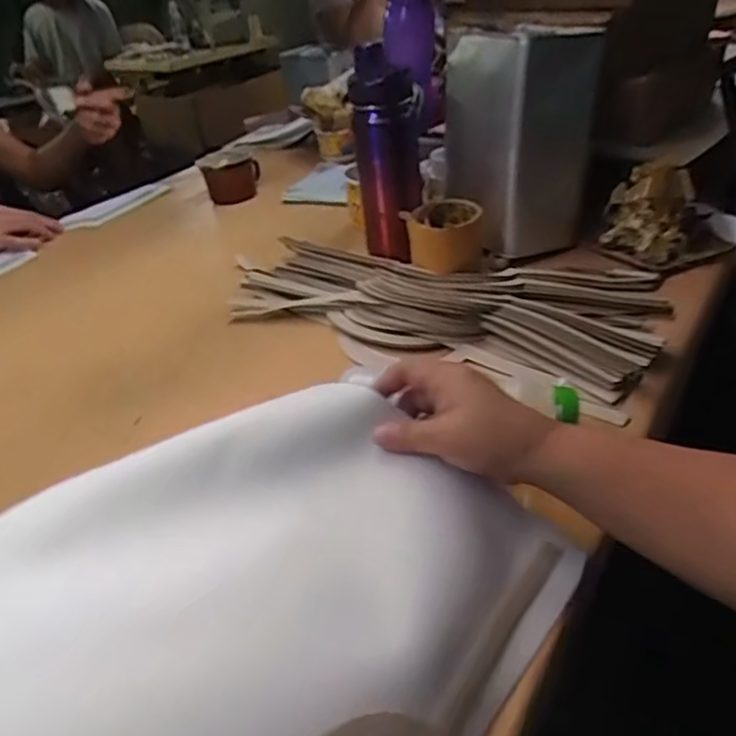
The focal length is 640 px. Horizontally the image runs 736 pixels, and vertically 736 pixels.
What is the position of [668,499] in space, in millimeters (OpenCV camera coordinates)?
(163, 71, 344)

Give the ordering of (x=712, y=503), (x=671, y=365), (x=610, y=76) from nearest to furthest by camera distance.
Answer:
(x=712, y=503) < (x=671, y=365) < (x=610, y=76)

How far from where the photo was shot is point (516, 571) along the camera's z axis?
386 millimetres

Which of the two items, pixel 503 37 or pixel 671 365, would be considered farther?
pixel 503 37

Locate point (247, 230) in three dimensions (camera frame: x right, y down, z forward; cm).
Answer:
(-18.0, -20.5, 95.2)

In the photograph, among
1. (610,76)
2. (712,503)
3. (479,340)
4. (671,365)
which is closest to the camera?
(712,503)

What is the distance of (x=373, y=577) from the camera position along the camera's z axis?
14.32 inches

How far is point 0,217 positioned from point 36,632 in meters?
0.76

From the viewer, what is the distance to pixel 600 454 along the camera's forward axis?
365 millimetres

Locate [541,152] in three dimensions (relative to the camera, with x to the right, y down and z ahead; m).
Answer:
(0.202, -0.250, 0.737)

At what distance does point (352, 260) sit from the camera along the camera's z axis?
0.72 m

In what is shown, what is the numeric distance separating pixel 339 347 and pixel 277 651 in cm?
34.7

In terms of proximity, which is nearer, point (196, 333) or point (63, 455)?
point (63, 455)

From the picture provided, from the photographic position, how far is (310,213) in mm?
893

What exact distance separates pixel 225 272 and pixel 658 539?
605 mm

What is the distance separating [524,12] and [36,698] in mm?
795

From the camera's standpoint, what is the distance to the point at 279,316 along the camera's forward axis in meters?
0.68

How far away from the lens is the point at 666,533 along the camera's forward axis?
0.35 m

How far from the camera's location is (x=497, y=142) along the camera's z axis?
2.297ft

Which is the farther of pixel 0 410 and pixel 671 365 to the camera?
pixel 0 410

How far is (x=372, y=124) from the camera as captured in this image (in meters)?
0.66

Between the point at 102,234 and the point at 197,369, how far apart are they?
1.623 feet

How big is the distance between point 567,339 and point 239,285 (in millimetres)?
393
